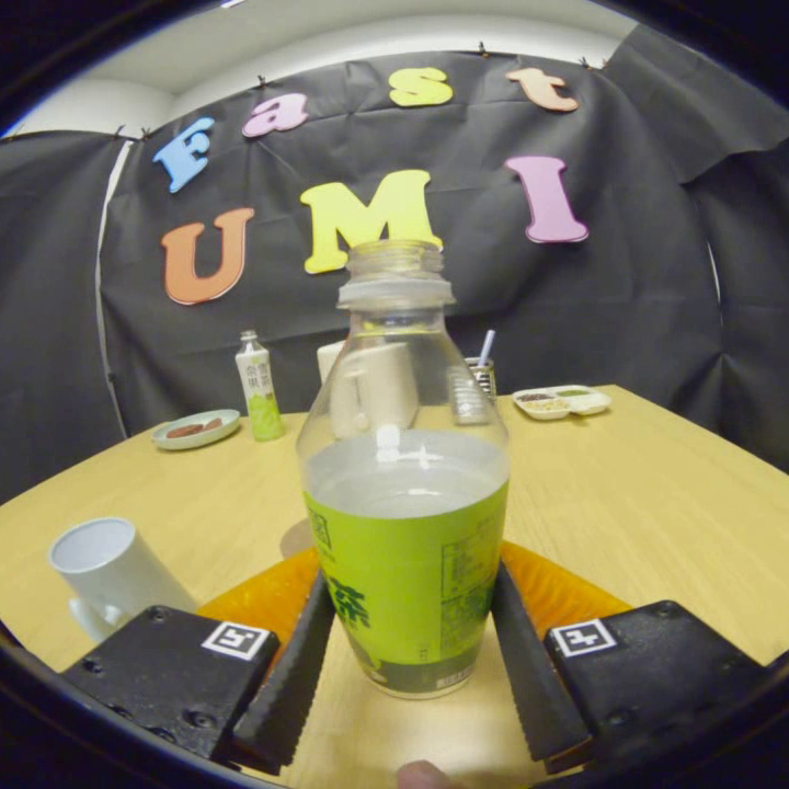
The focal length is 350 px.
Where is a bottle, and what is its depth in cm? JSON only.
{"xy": [402, 464], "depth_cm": 8.8}
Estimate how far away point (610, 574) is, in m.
0.180
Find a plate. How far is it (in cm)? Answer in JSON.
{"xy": [193, 442], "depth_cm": 58.2}
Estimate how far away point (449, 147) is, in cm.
67.5
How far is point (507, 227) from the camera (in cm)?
69.3
